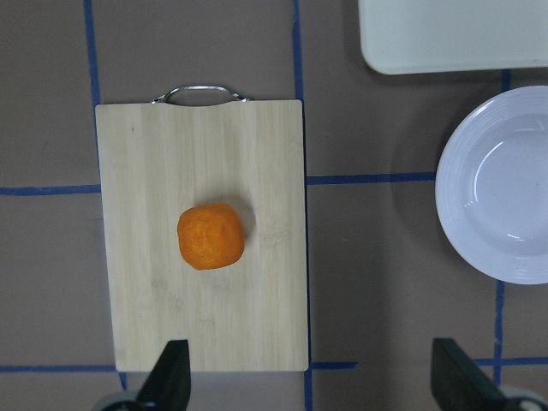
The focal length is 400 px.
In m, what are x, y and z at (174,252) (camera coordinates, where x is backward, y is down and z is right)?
(-0.424, 0.051, -0.111)

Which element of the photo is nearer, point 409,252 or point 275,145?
point 275,145

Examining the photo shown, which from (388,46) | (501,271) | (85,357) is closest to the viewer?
(388,46)

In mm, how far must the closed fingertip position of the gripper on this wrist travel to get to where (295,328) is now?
285

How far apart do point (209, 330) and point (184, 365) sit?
0.32 meters

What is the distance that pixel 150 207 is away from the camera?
41.6cm

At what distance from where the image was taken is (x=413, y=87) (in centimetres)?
38.7

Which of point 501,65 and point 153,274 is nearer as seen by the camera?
point 501,65

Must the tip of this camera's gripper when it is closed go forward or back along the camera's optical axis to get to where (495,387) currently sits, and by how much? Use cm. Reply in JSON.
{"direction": "back", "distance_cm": 4.7}

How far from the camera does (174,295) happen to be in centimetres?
43.6

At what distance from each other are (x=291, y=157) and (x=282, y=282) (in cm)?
13.4

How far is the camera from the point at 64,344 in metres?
0.47

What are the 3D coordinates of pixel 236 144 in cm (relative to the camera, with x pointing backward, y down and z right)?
(-39.1, -6.0, -4.0)

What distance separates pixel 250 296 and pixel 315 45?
26.4 centimetres

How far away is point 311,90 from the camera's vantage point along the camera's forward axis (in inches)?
15.09

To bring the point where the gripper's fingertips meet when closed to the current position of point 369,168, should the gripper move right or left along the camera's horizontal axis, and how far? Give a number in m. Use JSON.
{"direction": "right", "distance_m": 0.082}

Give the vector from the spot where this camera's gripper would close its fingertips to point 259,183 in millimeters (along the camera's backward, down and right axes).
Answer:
(-237, -80, -30)

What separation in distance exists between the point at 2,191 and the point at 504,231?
1.784 feet

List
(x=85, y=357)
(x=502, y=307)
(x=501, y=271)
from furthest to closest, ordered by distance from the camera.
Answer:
(x=85, y=357)
(x=502, y=307)
(x=501, y=271)

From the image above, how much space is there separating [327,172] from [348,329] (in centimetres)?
18.3

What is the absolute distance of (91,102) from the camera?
16.05 inches

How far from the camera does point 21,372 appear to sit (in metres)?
0.48

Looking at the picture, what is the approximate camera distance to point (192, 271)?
0.43 m

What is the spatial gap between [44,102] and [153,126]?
4.80 inches

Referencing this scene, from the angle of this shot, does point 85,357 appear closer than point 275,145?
No

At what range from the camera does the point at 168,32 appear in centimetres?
38.3

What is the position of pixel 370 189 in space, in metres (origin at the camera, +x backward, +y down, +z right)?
(-0.410, -0.016, 0.096)
